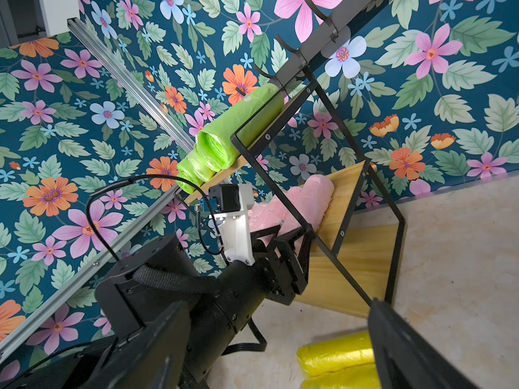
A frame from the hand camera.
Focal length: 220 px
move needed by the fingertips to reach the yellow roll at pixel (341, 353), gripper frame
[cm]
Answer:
Right 10.2 centimeters / down 26.7 centimeters / forward 13.0 centimeters.
